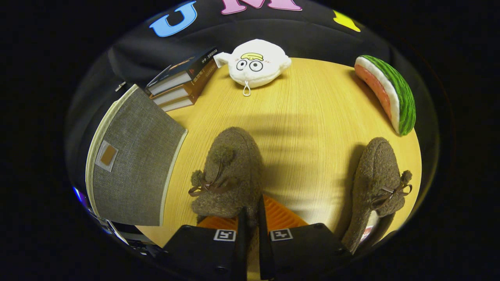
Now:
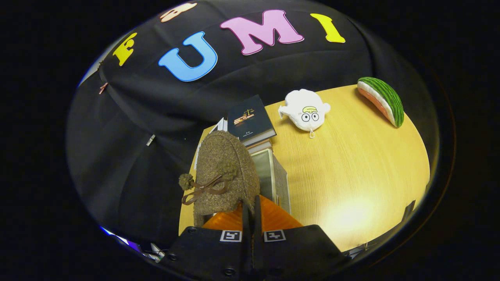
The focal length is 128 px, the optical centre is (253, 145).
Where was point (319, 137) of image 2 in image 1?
[258, 97]
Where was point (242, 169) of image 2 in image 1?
moved
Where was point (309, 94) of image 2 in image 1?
[268, 46]
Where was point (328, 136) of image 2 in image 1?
[271, 97]
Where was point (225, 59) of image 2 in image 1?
[203, 17]
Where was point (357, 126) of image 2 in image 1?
[328, 97]
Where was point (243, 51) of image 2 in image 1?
[223, 11]
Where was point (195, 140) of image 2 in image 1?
hidden
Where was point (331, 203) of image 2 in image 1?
hidden
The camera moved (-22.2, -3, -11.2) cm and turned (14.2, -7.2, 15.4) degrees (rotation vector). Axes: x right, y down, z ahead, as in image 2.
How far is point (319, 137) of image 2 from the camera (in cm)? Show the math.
In image 1: (258, 97)
Lens distortion: too large to triangulate
Depth: about 42.5 cm
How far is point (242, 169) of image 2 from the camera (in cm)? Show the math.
In image 1: it moved, so can't triangulate
Depth: about 13.5 cm
